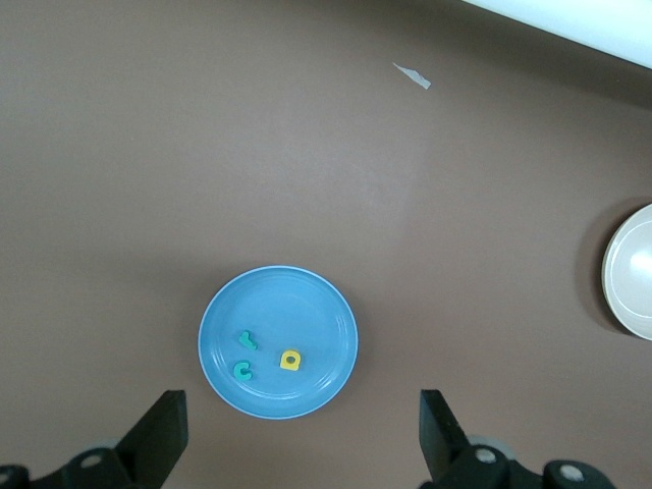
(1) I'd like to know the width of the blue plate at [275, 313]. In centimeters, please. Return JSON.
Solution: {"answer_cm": 19.8}
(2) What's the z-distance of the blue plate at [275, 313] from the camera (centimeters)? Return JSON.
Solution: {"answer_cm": 50.8}
